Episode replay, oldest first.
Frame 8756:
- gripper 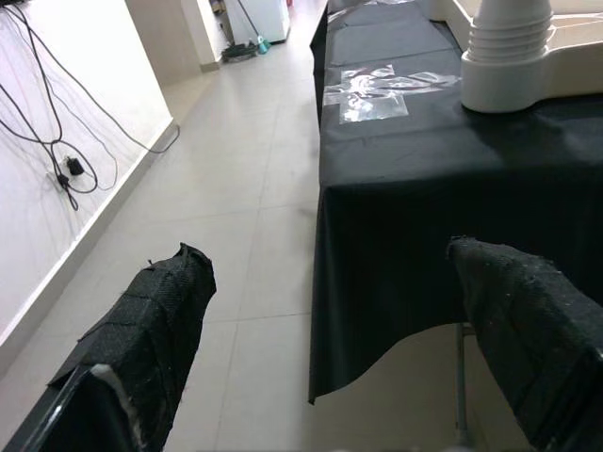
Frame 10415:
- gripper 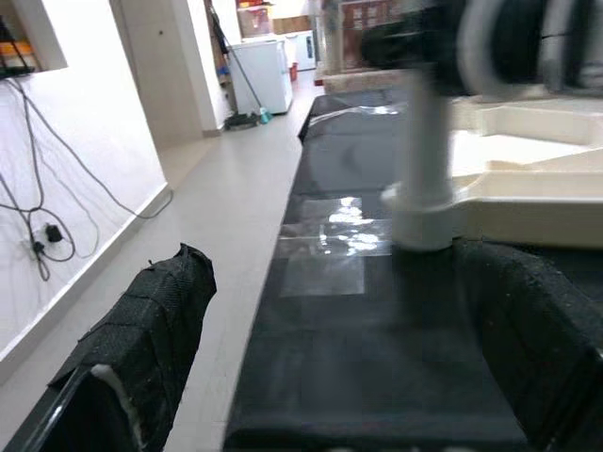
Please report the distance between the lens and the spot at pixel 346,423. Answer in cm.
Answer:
16.1 cm
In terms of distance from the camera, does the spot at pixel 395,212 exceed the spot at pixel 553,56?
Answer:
yes
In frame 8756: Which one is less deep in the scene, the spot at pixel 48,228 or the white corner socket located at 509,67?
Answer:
the white corner socket located at 509,67
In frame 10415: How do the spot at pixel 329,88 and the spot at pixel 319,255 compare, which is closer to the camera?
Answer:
the spot at pixel 319,255
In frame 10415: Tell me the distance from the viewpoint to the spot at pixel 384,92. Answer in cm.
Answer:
74.6 cm
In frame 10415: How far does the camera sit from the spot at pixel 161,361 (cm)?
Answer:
7.1 cm
